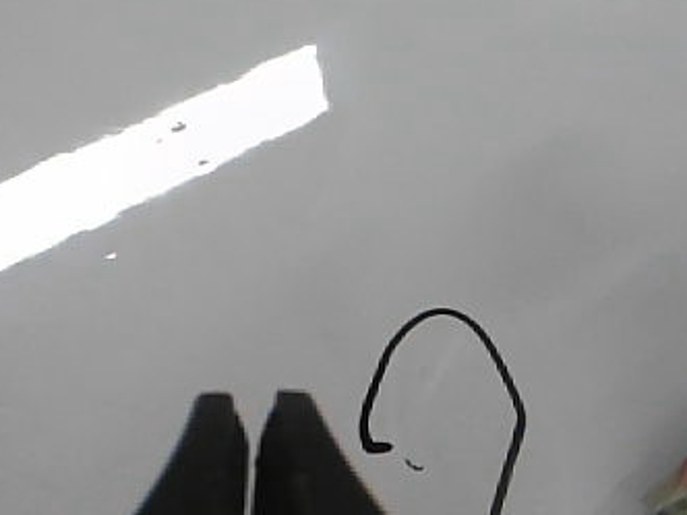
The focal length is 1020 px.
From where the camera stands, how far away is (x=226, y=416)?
4.32 inches

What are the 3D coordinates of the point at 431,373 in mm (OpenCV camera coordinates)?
(27, 36, 330)

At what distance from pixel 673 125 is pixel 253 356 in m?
0.197

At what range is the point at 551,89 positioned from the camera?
15.61 inches

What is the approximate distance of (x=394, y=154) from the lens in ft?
1.192

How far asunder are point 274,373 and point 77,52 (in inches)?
5.17

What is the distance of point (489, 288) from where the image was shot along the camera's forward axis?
35.0cm

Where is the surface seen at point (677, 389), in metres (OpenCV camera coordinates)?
(0.109, 0.043, 0.353)

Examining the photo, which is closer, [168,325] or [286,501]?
[286,501]

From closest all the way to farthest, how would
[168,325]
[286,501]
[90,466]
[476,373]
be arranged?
[286,501] → [90,466] → [168,325] → [476,373]

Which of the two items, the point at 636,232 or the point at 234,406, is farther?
the point at 636,232

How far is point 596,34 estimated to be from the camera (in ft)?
1.367

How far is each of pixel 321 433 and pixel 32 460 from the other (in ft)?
0.672

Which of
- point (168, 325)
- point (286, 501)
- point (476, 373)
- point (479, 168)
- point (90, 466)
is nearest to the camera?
point (286, 501)

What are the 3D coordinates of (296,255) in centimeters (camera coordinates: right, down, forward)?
(-1.5, -0.1, 33.5)

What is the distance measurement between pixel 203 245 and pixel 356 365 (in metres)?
0.062

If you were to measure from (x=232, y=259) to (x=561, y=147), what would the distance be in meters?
0.137

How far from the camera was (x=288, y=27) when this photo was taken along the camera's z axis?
375mm

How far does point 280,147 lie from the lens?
35.1 centimetres

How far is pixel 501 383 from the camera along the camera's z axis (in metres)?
0.336

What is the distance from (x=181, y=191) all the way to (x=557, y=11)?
0.181 metres

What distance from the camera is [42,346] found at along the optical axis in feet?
0.977

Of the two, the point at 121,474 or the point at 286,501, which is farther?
the point at 121,474
